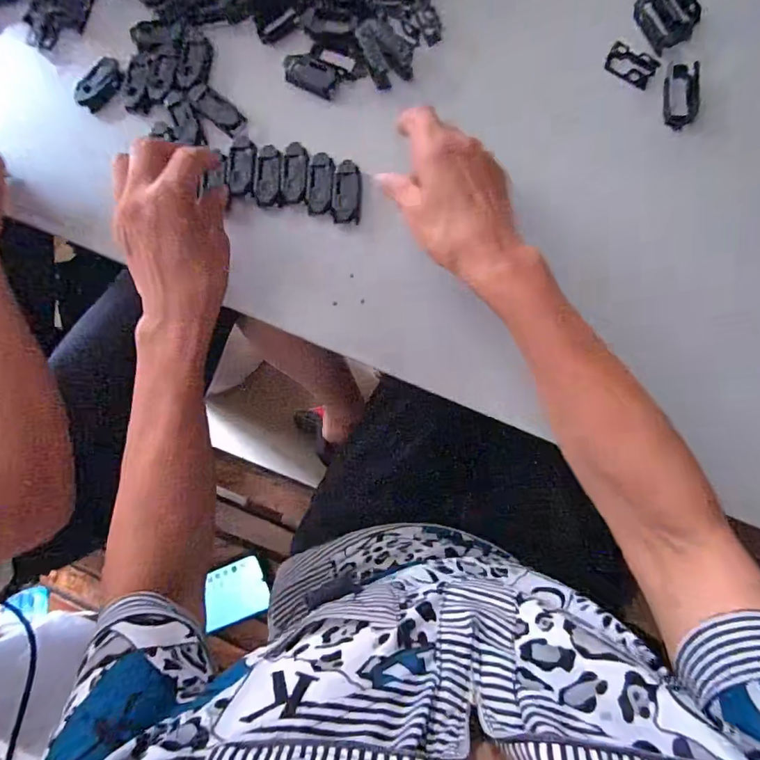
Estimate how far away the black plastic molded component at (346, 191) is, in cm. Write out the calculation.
Opposite edges: (349, 160), (344, 224)
True size: about 5.3 cm
Apparent size = sqrt((349 - 344)^2 + (224 - 160)^2) = 64 px
Focal length: about 460 px
Depth = focal length * true size / apparent size = 460 * 5.3 / 64 = 38.1 cm
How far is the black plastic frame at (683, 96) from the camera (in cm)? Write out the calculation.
Opposite edges: (681, 63), (681, 130)
True size: about 5.3 cm
Apparent size = 130 - 63 = 67 px
Depth = focal length * true size / apparent size = 460 * 5.3 / 67 = 36.4 cm
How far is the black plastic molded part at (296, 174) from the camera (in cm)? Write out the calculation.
Opposite edges: (297, 142), (292, 205)
True size: about 5.2 cm
Apparent size = sqrt((297 - 292)^2 + (205 - 142)^2) = 63 px
Depth = focal length * true size / apparent size = 460 * 5.2 / 63 = 38.0 cm
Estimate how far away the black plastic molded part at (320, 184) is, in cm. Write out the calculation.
Opposite edges: (324, 152), (317, 215)
True size: about 5.2 cm
Apparent size = sqrt((324 - 317)^2 + (215 - 152)^2) = 63 px
Depth = focal length * true size / apparent size = 460 * 5.2 / 63 = 38.0 cm
